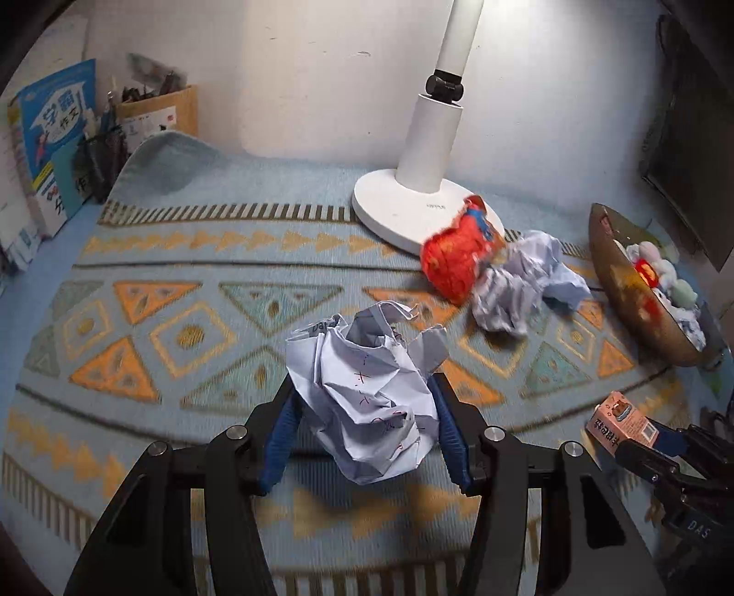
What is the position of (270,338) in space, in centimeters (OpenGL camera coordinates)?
(-5.5, -1.9, -15.9)

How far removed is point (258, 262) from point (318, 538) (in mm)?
181

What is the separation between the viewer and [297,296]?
18.2cm

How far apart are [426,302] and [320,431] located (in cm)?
13.0

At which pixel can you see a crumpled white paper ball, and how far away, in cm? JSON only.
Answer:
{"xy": [372, 404], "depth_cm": 7.9}

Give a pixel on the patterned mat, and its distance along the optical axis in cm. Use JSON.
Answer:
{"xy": [192, 284], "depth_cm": 17.4}

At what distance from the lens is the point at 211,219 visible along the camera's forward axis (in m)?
0.22

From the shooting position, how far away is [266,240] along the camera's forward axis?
215mm

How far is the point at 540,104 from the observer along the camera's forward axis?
9.98 inches

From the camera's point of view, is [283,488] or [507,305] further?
[507,305]

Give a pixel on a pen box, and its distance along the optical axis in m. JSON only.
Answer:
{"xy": [160, 115], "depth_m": 0.177}

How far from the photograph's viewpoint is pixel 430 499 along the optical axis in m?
0.11

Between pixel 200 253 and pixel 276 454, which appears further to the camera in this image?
pixel 200 253

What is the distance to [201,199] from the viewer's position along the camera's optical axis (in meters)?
0.24

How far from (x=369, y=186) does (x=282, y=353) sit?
190 millimetres

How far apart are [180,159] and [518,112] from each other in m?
0.42

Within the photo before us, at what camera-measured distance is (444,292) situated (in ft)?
0.64

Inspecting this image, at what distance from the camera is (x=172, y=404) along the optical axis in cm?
12.0

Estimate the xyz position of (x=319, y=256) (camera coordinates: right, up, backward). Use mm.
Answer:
(-33, 38, -211)

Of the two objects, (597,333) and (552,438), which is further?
(597,333)
